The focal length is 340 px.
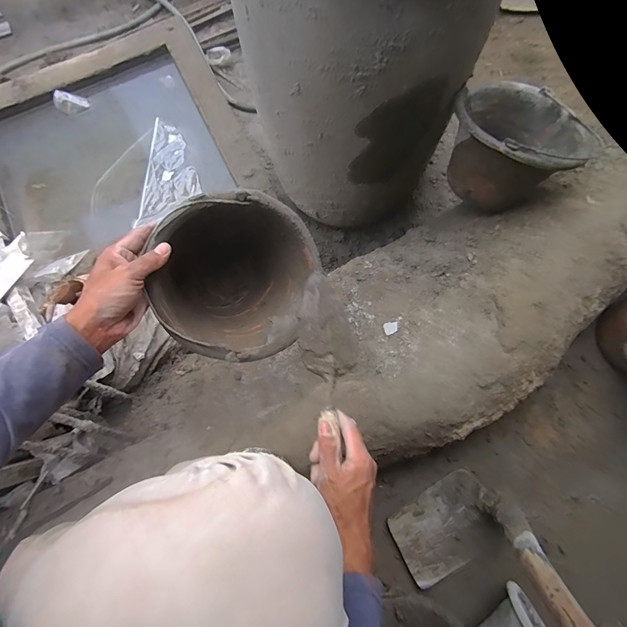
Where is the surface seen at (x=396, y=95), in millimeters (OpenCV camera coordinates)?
(141, -370, 584)

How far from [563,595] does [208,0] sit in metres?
2.10

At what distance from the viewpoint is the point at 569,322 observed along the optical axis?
0.65m

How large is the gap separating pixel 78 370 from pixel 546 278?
75.6 centimetres

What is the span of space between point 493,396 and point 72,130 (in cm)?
157.7

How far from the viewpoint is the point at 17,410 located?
0.35m

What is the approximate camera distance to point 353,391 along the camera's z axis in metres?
0.64

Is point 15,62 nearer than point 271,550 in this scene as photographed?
No

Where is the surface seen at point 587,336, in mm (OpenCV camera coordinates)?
(644, 53, 809)

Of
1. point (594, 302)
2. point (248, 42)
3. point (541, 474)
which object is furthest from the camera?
point (541, 474)

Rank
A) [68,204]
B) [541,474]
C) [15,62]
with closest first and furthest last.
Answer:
[541,474], [68,204], [15,62]

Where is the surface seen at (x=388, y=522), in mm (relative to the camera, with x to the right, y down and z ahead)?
(165, 458, 754)

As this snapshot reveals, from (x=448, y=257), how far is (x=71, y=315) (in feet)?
2.25

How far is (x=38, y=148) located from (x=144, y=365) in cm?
97.6

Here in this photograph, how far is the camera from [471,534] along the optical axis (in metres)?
0.75

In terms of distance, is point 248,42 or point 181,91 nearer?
point 248,42

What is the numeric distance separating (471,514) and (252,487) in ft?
2.46

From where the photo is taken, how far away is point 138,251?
433mm

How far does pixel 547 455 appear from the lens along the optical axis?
0.82 m

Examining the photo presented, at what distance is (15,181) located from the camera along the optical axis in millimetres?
1163

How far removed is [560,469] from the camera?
80.3 cm

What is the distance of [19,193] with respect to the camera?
114.7 cm

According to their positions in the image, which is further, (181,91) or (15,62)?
(15,62)
